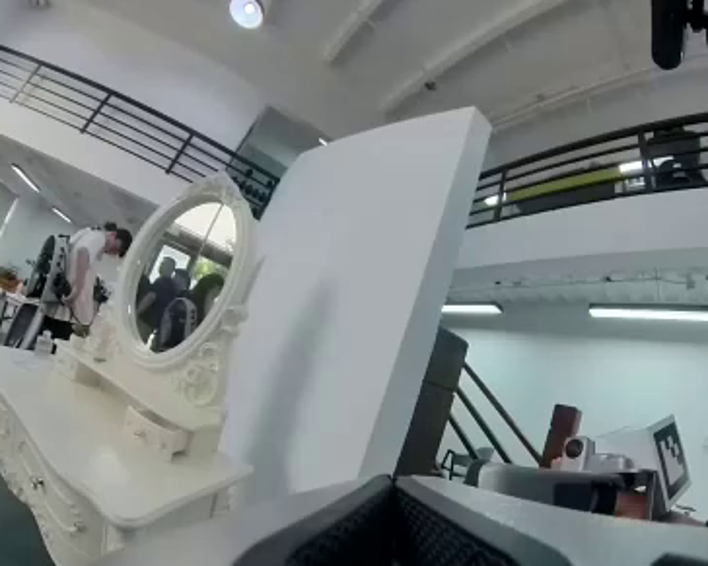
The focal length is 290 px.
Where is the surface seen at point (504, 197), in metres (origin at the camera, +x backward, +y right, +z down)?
(-2.996, 1.624, -0.990)

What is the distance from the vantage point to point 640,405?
1.648 metres

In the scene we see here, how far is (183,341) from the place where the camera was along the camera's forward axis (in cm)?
86.3

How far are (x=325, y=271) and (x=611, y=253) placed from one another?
193.2 centimetres

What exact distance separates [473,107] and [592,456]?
1082mm

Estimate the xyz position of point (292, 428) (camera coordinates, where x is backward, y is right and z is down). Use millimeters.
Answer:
(-895, -214, 479)

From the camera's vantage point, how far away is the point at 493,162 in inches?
173.16

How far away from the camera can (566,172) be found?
251.2cm

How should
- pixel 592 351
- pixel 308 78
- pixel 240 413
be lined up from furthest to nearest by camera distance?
1. pixel 308 78
2. pixel 592 351
3. pixel 240 413

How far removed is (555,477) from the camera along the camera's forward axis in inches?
4.94

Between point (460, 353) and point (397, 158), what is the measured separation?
0.853 metres

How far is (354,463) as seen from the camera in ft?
1.945

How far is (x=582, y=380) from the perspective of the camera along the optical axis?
2164 millimetres

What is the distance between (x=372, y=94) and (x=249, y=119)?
231.6 centimetres

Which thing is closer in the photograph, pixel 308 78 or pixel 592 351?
pixel 592 351

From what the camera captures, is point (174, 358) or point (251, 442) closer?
point (174, 358)

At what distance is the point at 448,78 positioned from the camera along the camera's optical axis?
4400 millimetres

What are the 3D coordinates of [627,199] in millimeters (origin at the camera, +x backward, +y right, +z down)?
(-1635, 1945, -705)

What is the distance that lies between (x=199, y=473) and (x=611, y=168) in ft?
11.343

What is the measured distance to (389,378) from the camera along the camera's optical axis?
637 millimetres

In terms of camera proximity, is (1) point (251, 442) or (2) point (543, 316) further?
(2) point (543, 316)

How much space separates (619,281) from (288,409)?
2.952m

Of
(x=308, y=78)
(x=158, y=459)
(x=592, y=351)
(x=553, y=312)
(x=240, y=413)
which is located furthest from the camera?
(x=308, y=78)
